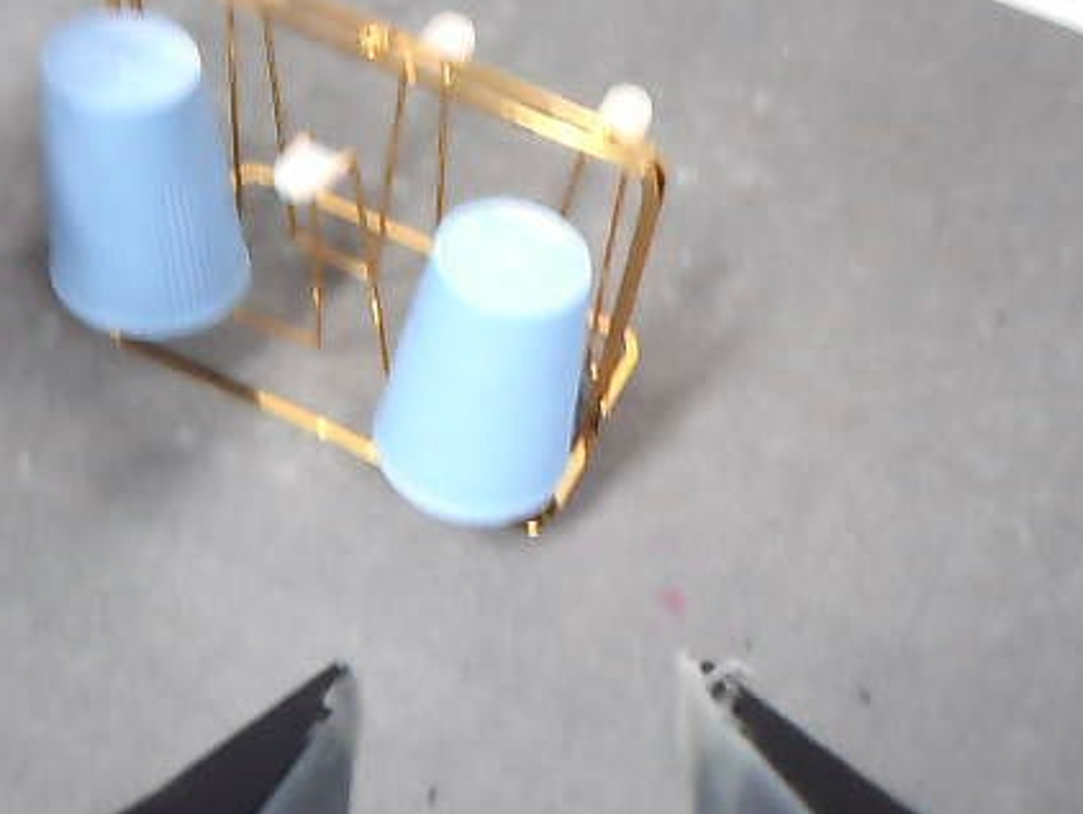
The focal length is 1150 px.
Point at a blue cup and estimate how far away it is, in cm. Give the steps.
Pixel: (147, 265)
Opposite edges: (136, 14), (152, 338)
Size in the image = sqrt((152 - 136)^2 + (338 - 14)^2) = 324 px
True size: about 12.6 cm
Depth = focal length * true size / size in the image = 1150 * 12.6 / 324 = 44.7 cm
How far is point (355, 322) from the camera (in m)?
0.557
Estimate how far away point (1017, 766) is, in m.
0.478
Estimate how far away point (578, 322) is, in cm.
40.5
